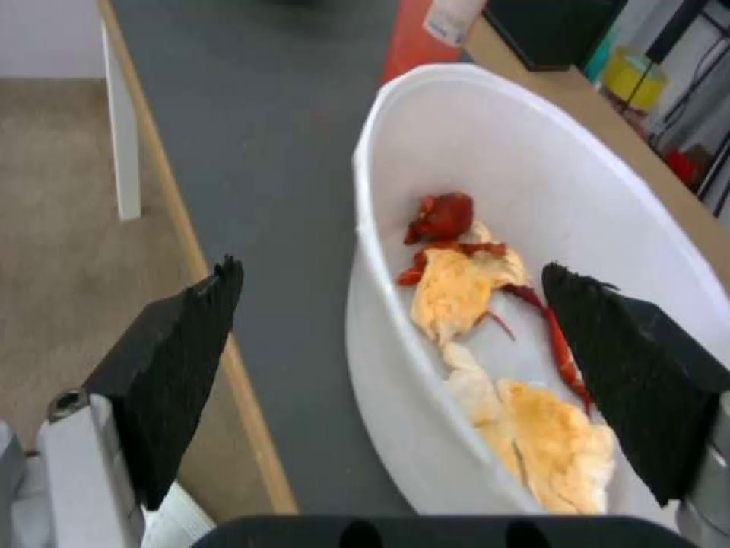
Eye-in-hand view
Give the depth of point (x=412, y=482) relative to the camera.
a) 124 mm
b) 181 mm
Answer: b
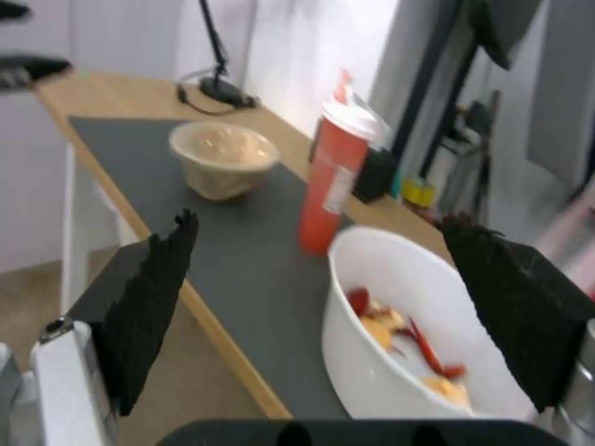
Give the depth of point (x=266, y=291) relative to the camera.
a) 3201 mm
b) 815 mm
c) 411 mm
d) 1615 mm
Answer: c
